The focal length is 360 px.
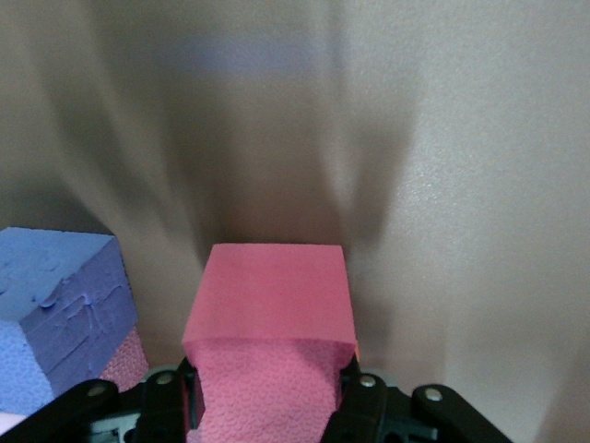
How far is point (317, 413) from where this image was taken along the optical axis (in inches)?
5.40

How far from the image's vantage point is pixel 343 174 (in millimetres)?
150

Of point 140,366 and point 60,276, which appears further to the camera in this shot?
point 140,366

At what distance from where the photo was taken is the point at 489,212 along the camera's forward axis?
151 millimetres

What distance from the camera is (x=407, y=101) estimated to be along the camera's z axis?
5.23 inches

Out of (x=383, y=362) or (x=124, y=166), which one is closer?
(x=124, y=166)

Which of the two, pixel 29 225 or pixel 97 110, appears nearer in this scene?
pixel 97 110

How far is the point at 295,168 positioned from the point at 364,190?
1.22 inches

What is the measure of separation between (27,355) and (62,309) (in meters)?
0.020

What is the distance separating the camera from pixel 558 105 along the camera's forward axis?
12.8 cm

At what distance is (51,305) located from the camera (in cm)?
14.0

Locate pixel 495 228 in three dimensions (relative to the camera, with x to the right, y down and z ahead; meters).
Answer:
(0.086, 0.001, 0.155)

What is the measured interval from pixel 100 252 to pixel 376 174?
132mm

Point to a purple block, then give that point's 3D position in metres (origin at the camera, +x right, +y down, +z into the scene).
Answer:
(55,309), at (-0.098, 0.034, 0.143)

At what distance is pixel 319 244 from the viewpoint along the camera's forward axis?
16.8cm

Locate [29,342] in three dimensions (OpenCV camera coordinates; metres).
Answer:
(-0.100, 0.044, 0.132)

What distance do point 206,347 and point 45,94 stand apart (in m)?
0.122

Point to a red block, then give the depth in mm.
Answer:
(269, 342), 121 mm

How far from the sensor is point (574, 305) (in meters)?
0.170
